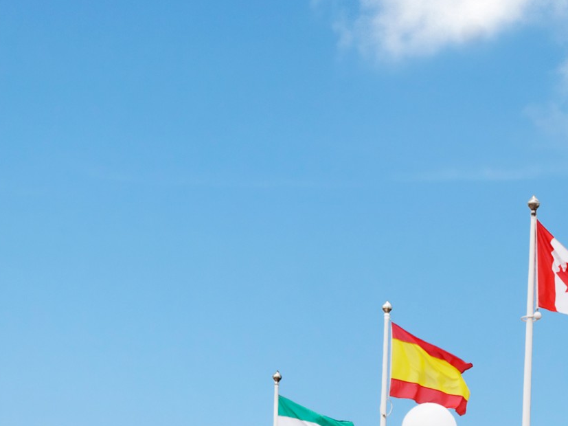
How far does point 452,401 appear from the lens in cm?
2140

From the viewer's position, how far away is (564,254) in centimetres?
1929

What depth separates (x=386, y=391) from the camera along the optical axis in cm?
2601

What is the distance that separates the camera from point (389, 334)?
2524 centimetres
